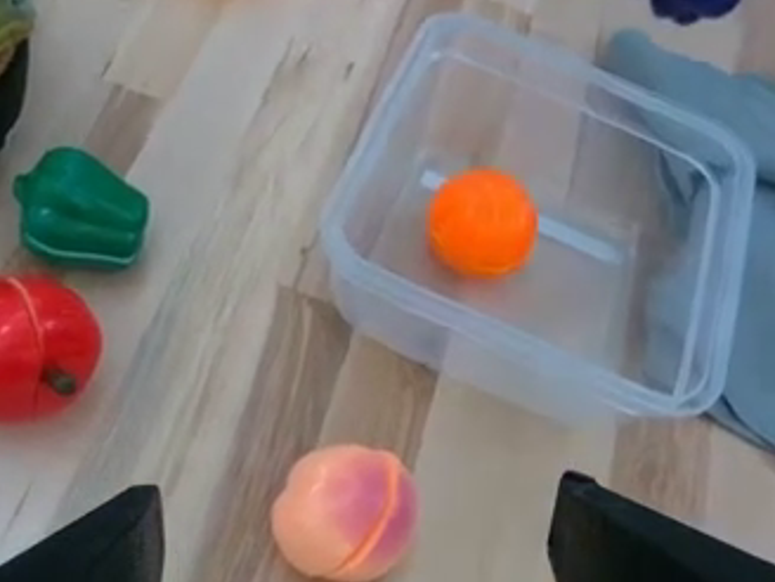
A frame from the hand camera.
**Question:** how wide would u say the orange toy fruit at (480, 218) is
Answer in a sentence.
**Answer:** In reality, the orange toy fruit at (480, 218) is 0.050 m wide.

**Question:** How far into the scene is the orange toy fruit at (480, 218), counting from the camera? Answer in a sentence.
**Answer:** From the lens, the orange toy fruit at (480, 218) is about 0.353 m away.

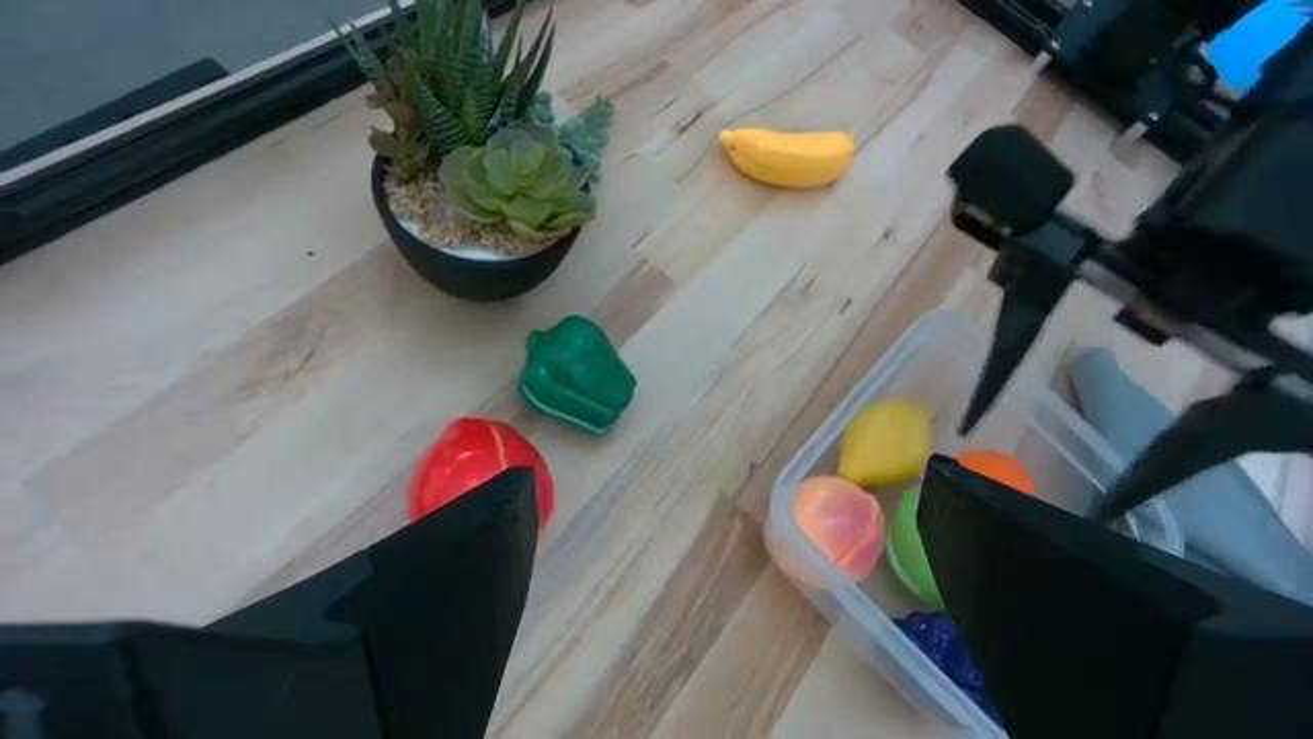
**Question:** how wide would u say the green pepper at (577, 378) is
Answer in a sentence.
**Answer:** In reality, the green pepper at (577, 378) is 0.054 m wide.

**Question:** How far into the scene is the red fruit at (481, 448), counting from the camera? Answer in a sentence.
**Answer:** From the lens, the red fruit at (481, 448) is about 0.274 m away.

